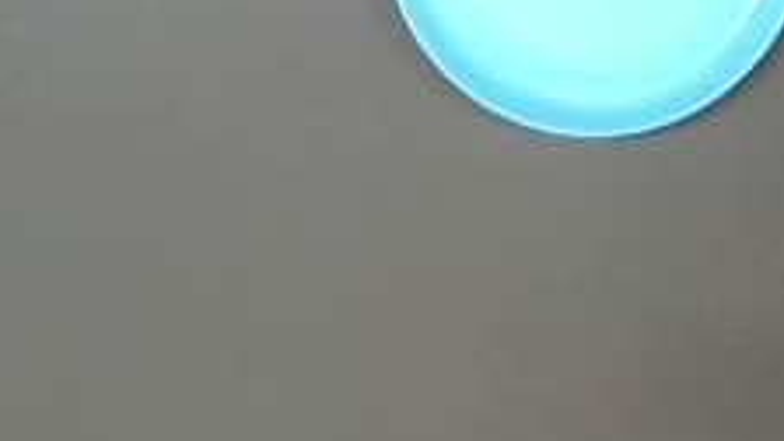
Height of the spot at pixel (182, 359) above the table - 0.0 centimetres
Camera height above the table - 61.4 centimetres
